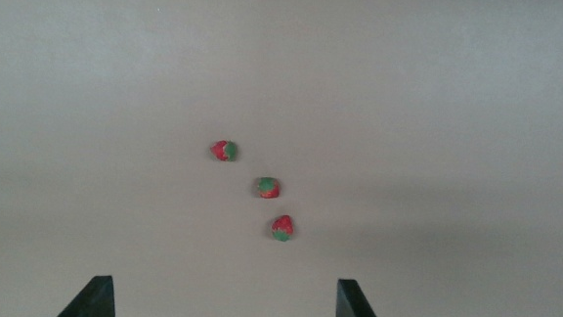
Depth-wise, along the approach, the small red strawberry at pixel column 282, row 229 lies in front of the fingers by 15.3 inches.
The side of the gripper that the small red strawberry at pixel column 282, row 229 is on is the right.
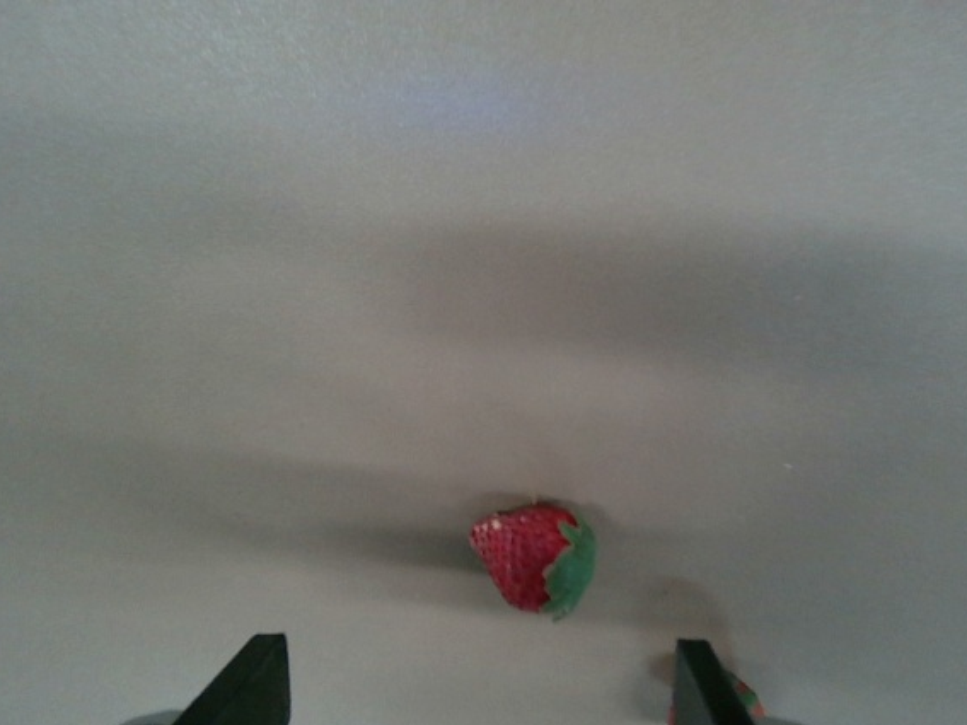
Depth-wise, along the approach, the small red strawberry at pixel column 536, row 550 lies in front of the fingers by 1.1 inches.
The side of the gripper that the small red strawberry at pixel column 536, row 550 is on is the right.
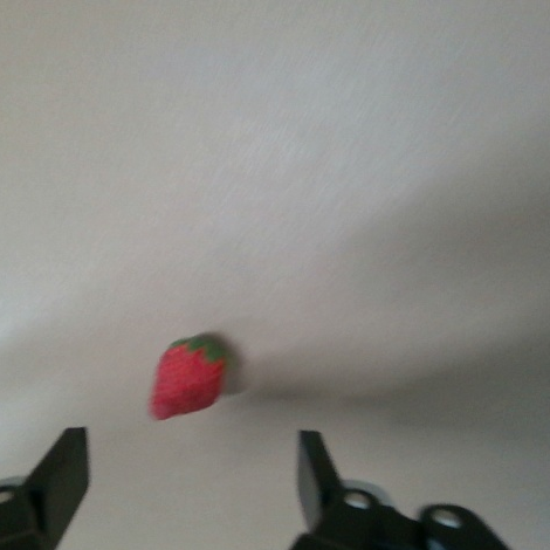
Depth-wise, along the approach, the small red strawberry at pixel column 192, row 365 lies in front of the fingers by 1.5 inches.
